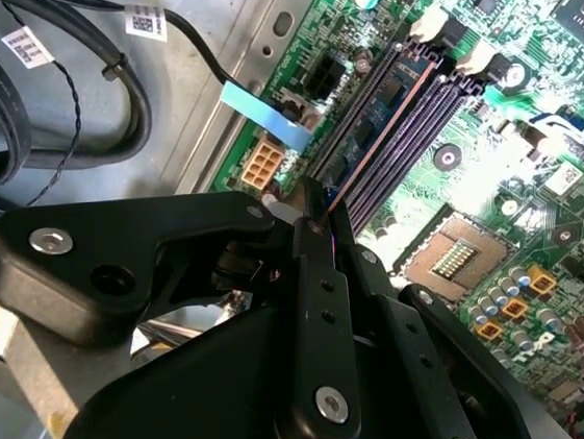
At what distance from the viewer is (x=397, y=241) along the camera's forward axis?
0.194 meters

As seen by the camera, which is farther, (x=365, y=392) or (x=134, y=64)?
(x=134, y=64)

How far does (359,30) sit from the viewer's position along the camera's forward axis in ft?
0.487

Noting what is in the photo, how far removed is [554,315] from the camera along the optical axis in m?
0.212

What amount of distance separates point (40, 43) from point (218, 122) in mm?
69

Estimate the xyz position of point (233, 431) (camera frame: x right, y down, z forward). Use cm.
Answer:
(-0.9, 3.1, 6.0)

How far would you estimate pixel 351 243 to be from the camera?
0.438 feet

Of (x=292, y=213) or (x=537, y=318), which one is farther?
(x=537, y=318)

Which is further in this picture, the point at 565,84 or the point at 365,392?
the point at 565,84

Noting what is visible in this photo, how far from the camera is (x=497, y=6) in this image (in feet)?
0.475

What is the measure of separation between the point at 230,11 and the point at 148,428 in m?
0.150

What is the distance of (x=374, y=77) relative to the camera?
151mm

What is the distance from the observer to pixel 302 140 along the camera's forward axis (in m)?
0.147

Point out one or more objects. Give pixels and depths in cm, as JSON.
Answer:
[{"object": "ram", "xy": [386, 125], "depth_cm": 15.8}]

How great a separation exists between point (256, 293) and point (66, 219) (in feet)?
0.175

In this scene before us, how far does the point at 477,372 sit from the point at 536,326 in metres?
0.161

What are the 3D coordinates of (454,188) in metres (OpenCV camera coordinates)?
(0.072, -0.014, 0.181)

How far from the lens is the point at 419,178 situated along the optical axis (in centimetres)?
17.8
